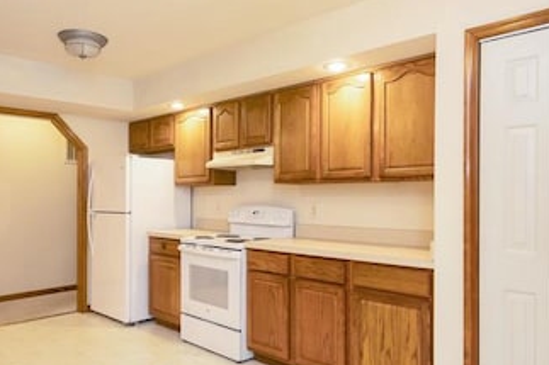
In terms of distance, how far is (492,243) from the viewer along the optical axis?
2.35 m

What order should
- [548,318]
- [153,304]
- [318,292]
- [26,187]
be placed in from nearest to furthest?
[548,318]
[318,292]
[153,304]
[26,187]

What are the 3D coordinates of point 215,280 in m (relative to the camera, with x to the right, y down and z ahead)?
(-0.48, 0.79, 3.68)

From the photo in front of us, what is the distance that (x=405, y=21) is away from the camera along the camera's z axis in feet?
8.82

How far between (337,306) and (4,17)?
283cm

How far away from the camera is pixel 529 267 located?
7.33ft

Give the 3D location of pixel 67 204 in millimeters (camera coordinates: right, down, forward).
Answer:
(-2752, 299, 6036)

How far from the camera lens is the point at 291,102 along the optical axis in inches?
142

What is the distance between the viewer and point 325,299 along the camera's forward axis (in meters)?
3.05

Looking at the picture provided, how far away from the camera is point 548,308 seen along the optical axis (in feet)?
7.14

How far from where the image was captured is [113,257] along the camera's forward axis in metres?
4.48

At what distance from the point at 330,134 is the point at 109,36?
173cm

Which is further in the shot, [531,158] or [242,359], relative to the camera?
[242,359]

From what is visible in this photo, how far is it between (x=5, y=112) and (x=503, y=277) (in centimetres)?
429

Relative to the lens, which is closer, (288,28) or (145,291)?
(288,28)

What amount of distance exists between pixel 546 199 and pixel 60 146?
218 inches

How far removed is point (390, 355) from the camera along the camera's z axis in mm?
2725

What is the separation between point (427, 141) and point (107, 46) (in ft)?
7.96

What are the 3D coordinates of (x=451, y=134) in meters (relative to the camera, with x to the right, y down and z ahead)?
(0.89, -0.24, 2.50)

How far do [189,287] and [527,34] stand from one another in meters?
2.93

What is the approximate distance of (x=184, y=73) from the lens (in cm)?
408

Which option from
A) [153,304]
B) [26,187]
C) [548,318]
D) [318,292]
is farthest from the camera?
[26,187]

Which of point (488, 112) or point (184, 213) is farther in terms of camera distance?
point (184, 213)
